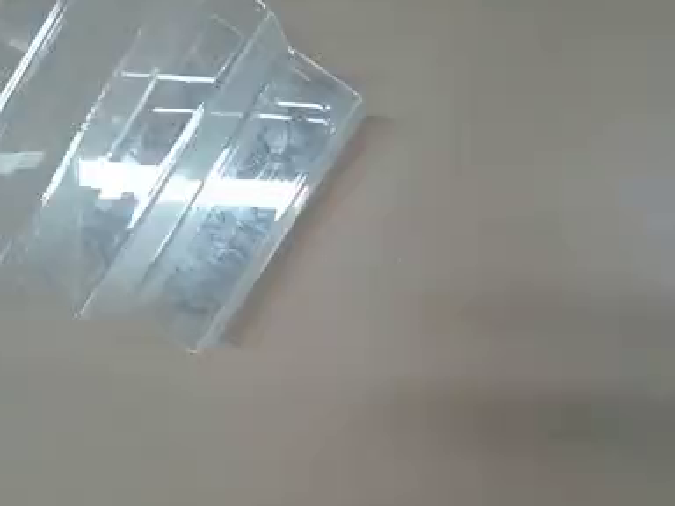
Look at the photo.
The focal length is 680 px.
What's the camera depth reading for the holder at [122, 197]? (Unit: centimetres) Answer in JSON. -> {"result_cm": 48.1}
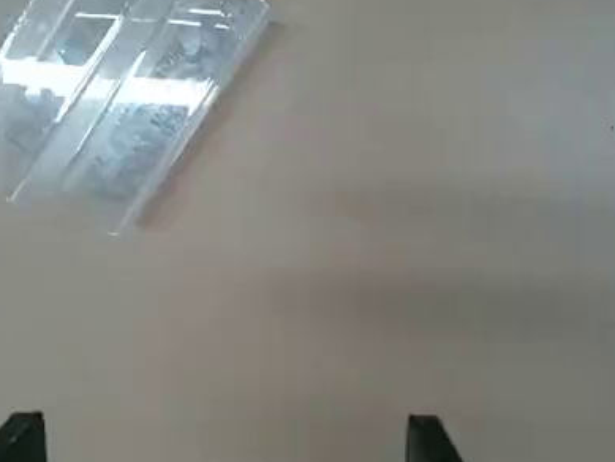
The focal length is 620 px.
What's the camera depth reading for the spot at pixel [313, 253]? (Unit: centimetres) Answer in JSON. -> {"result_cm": 59.9}
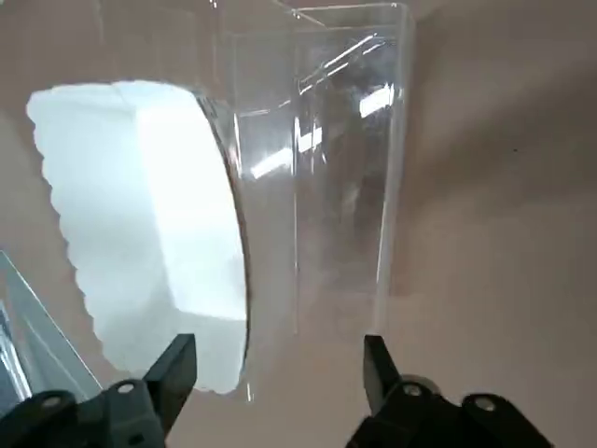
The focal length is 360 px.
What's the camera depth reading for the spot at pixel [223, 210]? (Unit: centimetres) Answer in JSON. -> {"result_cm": 20.3}
